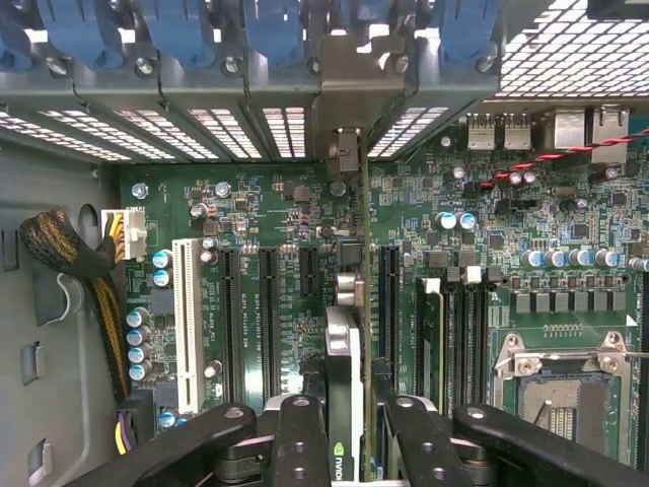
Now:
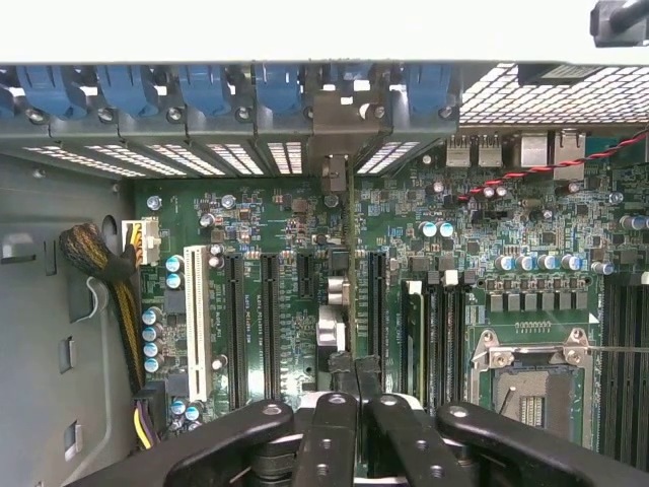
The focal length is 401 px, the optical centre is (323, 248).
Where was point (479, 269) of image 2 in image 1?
[503, 265]
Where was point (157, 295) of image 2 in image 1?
[144, 294]
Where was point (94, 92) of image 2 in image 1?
[43, 38]
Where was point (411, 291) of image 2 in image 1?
[428, 290]
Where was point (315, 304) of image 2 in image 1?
[320, 305]
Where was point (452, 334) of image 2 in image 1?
[473, 338]
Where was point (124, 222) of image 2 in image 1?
[104, 212]
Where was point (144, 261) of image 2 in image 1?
[127, 255]
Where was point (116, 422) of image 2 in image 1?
[95, 438]
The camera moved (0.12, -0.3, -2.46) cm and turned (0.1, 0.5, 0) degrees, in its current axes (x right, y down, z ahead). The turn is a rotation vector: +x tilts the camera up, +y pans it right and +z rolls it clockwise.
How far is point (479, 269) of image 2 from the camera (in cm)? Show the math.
Match in image 1: (503, 265)
Lens distortion: small
Corrected for the turn = (503, 265) rotated by (-0.1, -0.5, 0) degrees = (499, 266)
Shift in x = 499 - 479 = 20 px
Pixels from centre = 499 - 323 = 176 px
Depth = (focal length * move right - pixels from centre * move ahead) / shift = (401 * 0.12 - 176 * (-2.46)) / 20 = (48.12 - (-432.96)) / 20 = 481.08 / 20 = 24.1 cm
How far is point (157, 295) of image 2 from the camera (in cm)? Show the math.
Match in image 1: (144, 294)
Lens distortion: small
Corrected for the turn = (144, 294) rotated by (-0.1, -0.5, 0) degrees = (140, 295)
Shift in x = 140 - 157 = -17 px
Pixels from centre = 140 - 323 = -183 px
Depth = (focal length * move right - pixels from centre * move ahead) / shift = (401 * 0.12 - (-183) * (-2.46)) / (-17) = (48.12 - 450.18) / (-17) = -402.06 / (-17) = 23.7 cm
